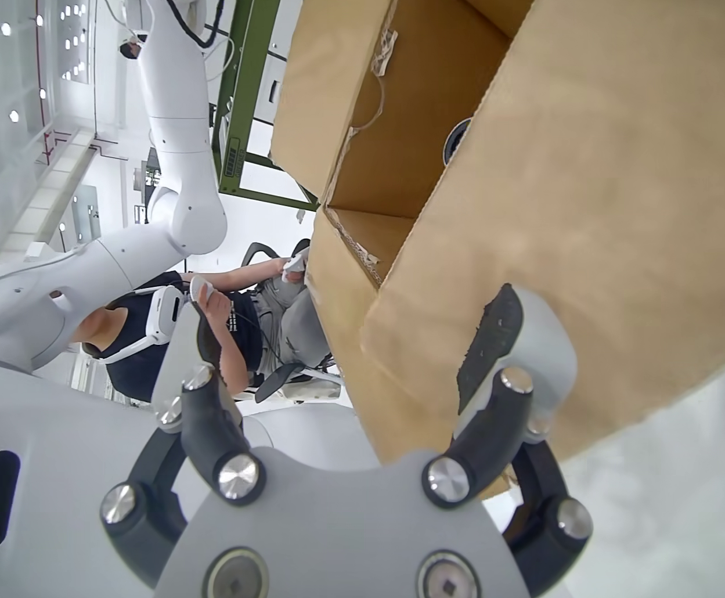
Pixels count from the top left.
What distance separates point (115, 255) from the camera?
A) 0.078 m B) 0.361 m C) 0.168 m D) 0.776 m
B
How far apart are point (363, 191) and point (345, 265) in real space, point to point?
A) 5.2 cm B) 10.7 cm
B
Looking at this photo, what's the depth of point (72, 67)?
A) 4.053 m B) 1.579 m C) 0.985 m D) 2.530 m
A
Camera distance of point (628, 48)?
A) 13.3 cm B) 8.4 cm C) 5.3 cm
B
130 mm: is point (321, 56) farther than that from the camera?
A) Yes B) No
A
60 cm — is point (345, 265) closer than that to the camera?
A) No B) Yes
B
